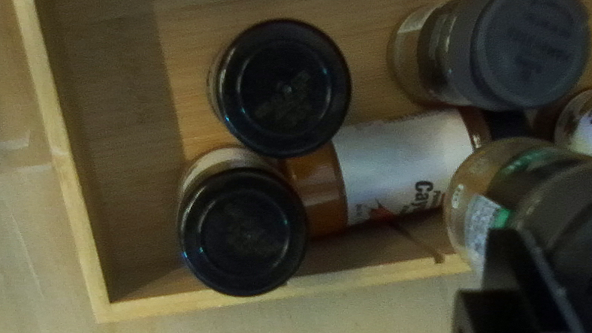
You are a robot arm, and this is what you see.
(1) I need the width of the black-lidded spice jar near 281,71. Measure in meters. Number only.
Solution: 0.044
(2) Tell me how far into the scene the black-capped jar near 486,49 sits, measured from the camera. Measure in meters. Number only.
Solution: 0.261
(3) What's the z-distance of the black-lidded spice jar near 281,71 from the camera, in meters? Number only.
Solution: 0.254
